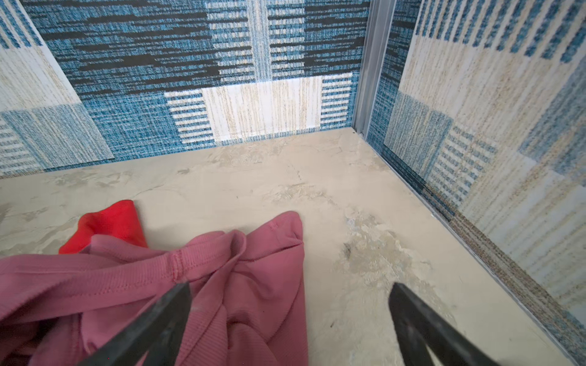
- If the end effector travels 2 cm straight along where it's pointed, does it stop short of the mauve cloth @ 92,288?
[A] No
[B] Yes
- B
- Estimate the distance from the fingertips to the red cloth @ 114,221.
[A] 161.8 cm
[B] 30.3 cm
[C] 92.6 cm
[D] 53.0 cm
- B
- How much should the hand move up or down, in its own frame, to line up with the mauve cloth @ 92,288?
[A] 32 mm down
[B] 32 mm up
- A
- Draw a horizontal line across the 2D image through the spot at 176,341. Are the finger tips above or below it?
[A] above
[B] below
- A
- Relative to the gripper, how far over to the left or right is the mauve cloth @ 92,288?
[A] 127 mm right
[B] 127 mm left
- B
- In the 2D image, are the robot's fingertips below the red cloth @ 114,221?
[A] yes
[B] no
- A
